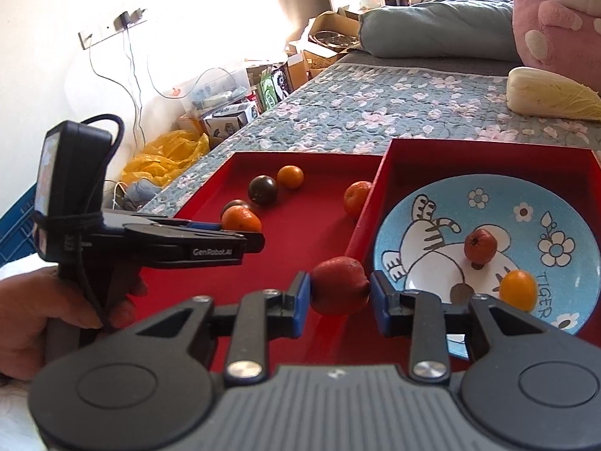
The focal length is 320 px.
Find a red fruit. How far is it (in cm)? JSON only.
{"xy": [340, 285], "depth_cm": 13.1}
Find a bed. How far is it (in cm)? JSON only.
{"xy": [376, 110], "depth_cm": 54.8}
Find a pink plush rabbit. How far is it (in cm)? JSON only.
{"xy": [576, 16], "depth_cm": 40.5}
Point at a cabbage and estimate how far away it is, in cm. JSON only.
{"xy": [555, 96], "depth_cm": 40.1}
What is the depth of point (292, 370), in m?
0.06
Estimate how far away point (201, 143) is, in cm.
114.8
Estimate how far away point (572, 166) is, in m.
0.27
